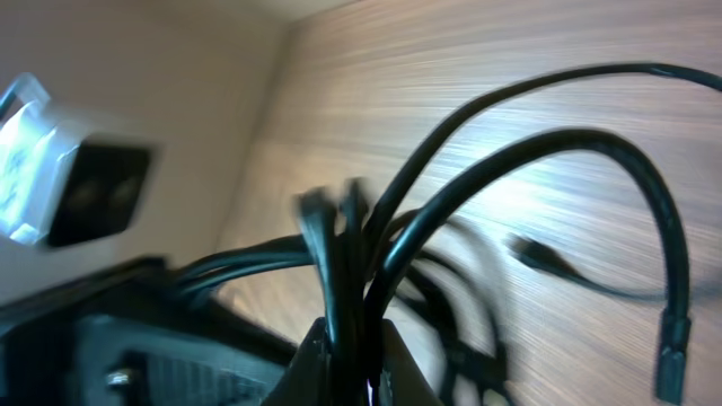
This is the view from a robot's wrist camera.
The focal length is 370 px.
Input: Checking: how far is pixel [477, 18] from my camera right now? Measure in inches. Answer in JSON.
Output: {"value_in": 15.7}
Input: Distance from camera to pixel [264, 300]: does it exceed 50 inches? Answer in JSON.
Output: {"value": false}
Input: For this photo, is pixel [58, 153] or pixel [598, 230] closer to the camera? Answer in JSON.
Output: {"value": "pixel [58, 153]"}
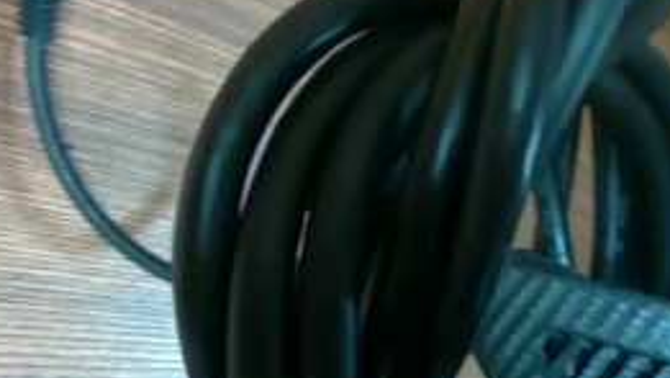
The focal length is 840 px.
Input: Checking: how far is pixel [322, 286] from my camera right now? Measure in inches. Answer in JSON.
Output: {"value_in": 4.0}
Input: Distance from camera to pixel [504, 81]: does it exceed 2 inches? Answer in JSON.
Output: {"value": true}
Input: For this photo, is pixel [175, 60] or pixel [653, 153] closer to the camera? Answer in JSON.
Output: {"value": "pixel [653, 153]"}
